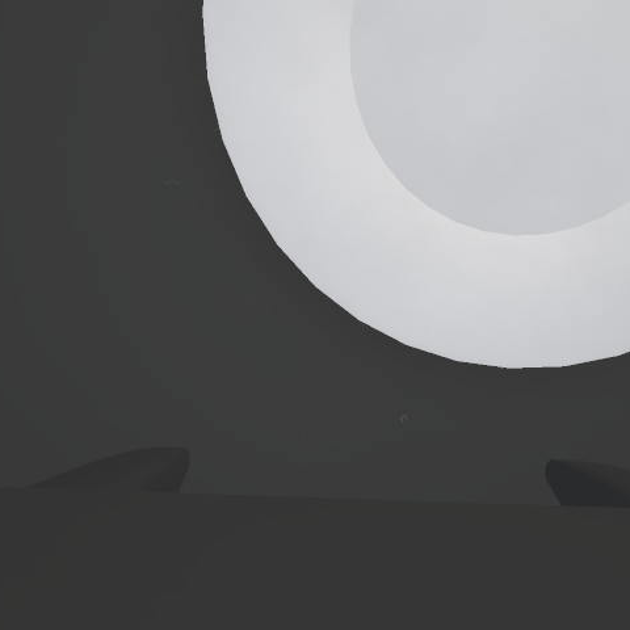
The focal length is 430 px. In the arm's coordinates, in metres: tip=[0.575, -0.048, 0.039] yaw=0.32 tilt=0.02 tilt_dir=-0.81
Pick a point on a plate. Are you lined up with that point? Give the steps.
Plate: at (492, 164)
Going straight down, the gripper lands at: (345, 353)
Error right in the image ≈ 0.056 m
Error up in the image ≈ 0.080 m
Image right, in the arm's axes = (cos(yaw), sin(yaw)) = (cos(0.32), sin(0.32)) = (0.949, 0.315)
Image up, in the arm's axes = (-sin(yaw), cos(yaw)) = (-0.315, 0.949)
Move = error right · image right + error up · image up = 0.056 · (0.949, 0.315) + 0.080 · (-0.315, 0.949) = (0.028, 0.094) m
New position = tip + move = (0.575, -0.048) + (0.028, 0.094) = (0.603, 0.046) m
Length of the move = √(0.028² + 0.094²) = 0.098 m
Lined up (within 0.02 m)? 0.098 ≥ 0.02, so no
